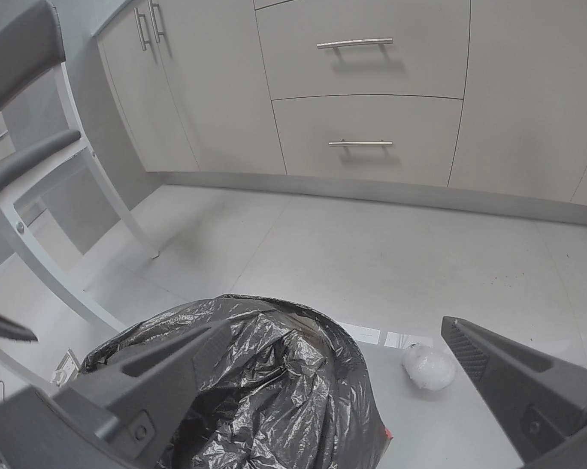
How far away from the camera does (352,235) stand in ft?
1.918

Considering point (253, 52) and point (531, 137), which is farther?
point (253, 52)

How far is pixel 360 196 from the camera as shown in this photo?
67.7 centimetres

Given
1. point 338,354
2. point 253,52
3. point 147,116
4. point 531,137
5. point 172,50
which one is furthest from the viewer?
point 147,116

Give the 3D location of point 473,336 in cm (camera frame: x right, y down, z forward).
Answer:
(6.3, 3.9, 6.1)

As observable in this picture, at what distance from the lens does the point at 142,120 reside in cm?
75.7

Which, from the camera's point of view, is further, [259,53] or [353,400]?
[259,53]

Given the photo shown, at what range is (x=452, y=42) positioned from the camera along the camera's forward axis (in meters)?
0.256

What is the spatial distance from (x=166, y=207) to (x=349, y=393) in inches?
39.45

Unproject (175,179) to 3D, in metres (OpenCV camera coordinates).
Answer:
(-0.591, -0.257, 1.041)

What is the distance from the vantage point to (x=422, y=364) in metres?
0.271

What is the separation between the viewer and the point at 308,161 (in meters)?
0.597

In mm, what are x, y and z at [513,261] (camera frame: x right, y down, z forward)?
(532, 83, 385)

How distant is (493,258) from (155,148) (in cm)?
123.0

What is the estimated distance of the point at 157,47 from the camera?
20.10 inches

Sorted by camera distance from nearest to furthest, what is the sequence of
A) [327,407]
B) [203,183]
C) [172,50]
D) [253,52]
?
[327,407]
[253,52]
[172,50]
[203,183]

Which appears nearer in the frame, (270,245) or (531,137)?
(531,137)

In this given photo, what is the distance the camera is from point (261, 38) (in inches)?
15.95

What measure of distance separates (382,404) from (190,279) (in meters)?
0.529

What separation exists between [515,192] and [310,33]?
628 mm

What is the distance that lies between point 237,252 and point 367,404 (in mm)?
543

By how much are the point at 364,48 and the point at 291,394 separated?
54.5cm

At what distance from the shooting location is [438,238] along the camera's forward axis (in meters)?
0.504
